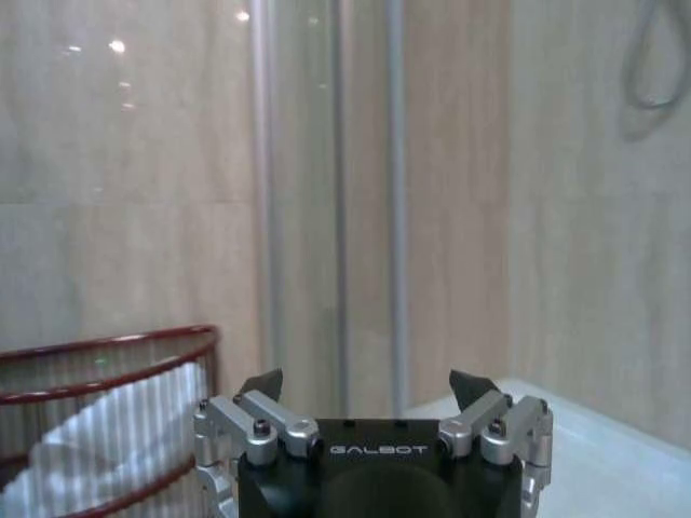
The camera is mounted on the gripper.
Which has the lower depth value, the hamper at [109, 360] or the spot at [479, 145]?
the hamper at [109, 360]
Which has the lower depth value, the spot at [208, 72] or the spot at [61, 462]?
the spot at [61, 462]
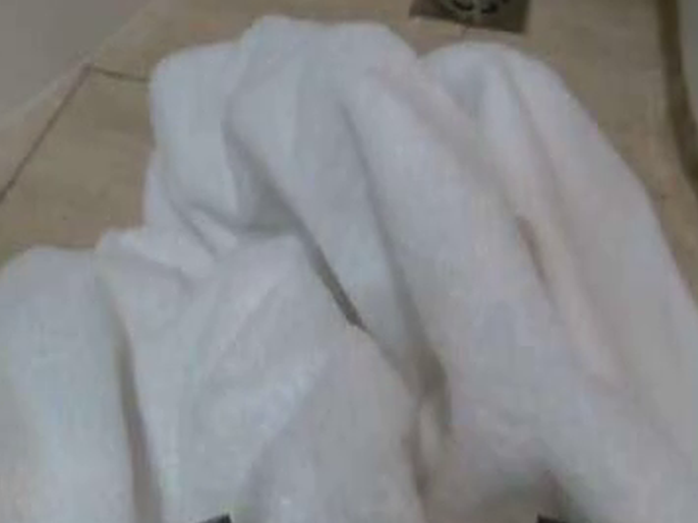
Which has the lower depth value, the spot at [347, 447] or the spot at [152, 197]?
the spot at [347, 447]
Which has the lower depth value, the spot at [514, 390] or the spot at [685, 352]?
the spot at [514, 390]
